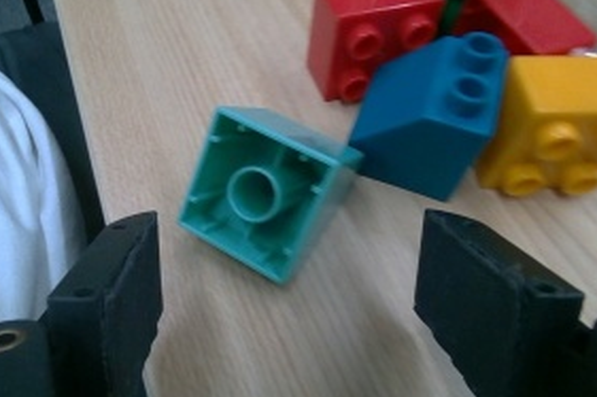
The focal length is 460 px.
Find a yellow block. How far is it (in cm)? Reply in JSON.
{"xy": [576, 117], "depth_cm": 10.6}
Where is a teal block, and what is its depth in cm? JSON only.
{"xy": [268, 192], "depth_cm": 11.4}
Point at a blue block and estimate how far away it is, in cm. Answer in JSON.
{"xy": [432, 115], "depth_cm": 10.9}
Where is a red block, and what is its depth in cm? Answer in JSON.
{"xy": [368, 26], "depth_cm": 12.5}
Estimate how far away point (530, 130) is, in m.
0.11
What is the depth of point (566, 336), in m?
0.07
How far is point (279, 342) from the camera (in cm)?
11.0
